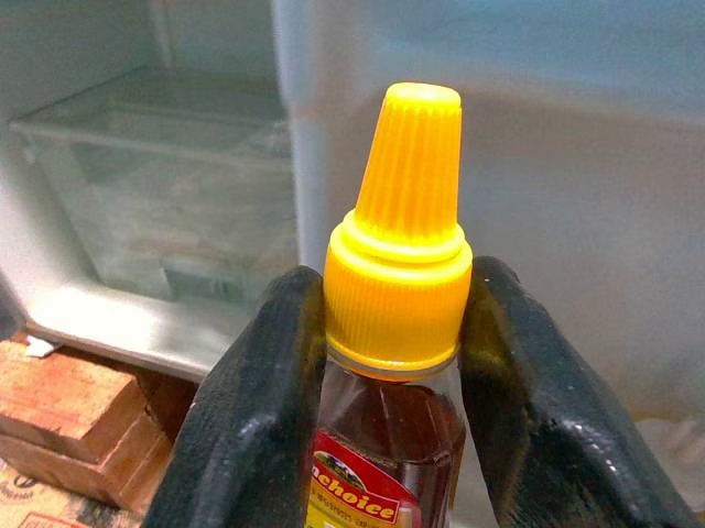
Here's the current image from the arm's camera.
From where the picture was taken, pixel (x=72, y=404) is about 20 inches away.
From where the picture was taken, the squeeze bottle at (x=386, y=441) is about 3 inches away.
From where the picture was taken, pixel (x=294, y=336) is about 3 inches away.
